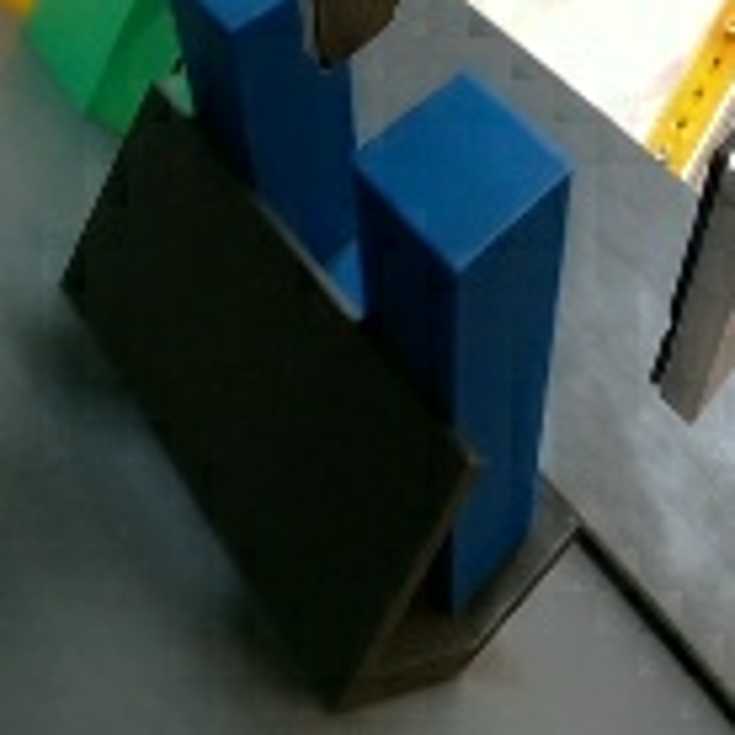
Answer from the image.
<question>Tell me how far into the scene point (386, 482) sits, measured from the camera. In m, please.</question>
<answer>Point (386, 482) sits about 0.169 metres away.</answer>
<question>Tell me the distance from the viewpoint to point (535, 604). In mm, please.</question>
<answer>290 millimetres or so.</answer>
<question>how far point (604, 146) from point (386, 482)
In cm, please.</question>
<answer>Roughly 39.1 centimetres.</answer>
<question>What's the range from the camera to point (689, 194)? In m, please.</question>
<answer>Roughly 0.490 metres.</answer>
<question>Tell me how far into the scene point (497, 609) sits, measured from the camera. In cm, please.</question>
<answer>The camera is 22.0 centimetres from point (497, 609).</answer>
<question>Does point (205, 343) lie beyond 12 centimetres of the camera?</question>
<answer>yes</answer>
